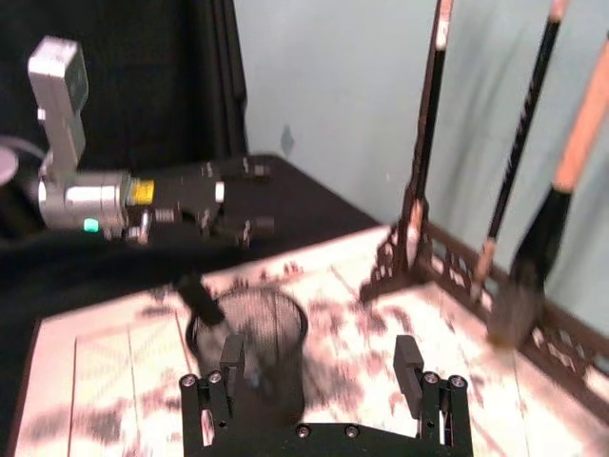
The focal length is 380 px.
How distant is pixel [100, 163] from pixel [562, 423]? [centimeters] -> 95.0 cm
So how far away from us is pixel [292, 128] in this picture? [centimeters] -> 80.6 cm
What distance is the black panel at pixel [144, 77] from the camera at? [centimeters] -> 87.9 cm
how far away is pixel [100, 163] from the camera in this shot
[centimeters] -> 87.7 cm
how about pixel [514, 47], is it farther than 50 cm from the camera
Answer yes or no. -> no
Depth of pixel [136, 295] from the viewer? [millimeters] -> 498 mm
